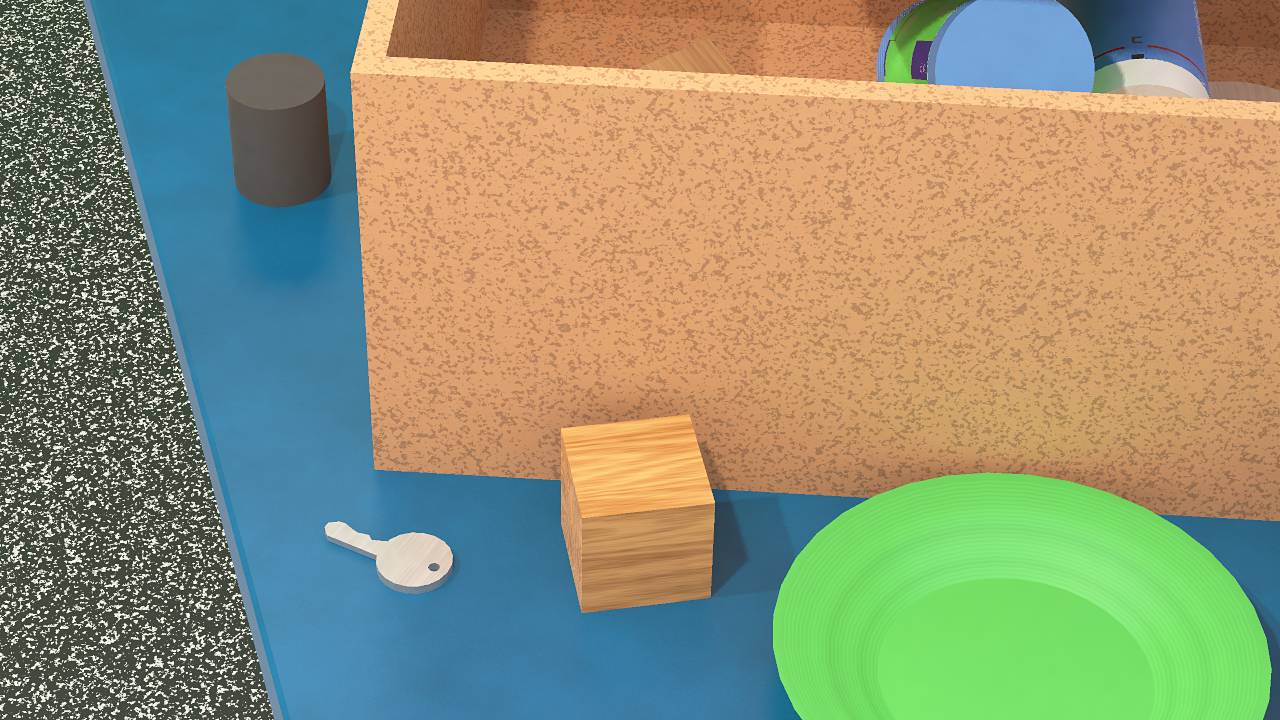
From the lens, the block at (636, 513) is about 917 millimetres away.
The camera sees the cylinder at (279, 129) at a depth of 1084 millimetres.
Between pixel (908, 0) and pixel (1171, 210), the nearer to the camera turns out to be pixel (1171, 210).
